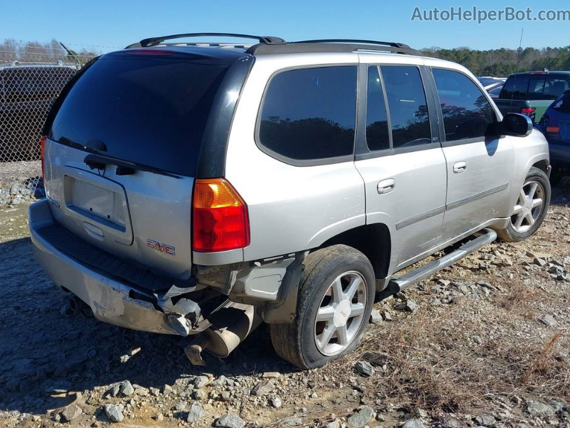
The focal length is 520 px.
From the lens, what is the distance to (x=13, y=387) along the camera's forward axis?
122 inches

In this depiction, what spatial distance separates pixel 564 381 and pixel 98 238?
2.95 m

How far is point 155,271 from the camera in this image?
9.32ft

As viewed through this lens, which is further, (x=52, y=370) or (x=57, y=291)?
(x=57, y=291)

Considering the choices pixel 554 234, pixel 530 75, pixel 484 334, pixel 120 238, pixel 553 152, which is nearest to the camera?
pixel 120 238

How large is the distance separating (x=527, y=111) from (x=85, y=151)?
8.75 m

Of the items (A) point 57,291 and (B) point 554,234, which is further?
(B) point 554,234

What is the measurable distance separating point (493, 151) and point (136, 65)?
309 cm

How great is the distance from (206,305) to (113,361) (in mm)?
919

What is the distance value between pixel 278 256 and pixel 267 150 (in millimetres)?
576

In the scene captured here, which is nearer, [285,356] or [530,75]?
[285,356]

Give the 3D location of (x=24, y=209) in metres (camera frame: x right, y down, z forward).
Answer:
(-3.35, -0.06, 6.68)

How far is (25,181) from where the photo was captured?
288 inches

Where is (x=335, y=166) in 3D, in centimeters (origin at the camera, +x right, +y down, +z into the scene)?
(30, -28, 314)

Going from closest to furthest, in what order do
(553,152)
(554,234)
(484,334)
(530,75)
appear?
(484,334)
(554,234)
(553,152)
(530,75)

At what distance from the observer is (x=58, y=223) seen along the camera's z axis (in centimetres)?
354

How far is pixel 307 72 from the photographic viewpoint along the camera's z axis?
122 inches

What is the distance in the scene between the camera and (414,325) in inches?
154

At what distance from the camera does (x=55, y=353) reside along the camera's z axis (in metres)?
3.49

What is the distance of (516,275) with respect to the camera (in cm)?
488

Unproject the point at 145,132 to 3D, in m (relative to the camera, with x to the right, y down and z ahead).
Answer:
(-0.76, -0.44, 2.84)

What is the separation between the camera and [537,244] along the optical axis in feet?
18.8

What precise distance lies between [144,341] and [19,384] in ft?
2.65
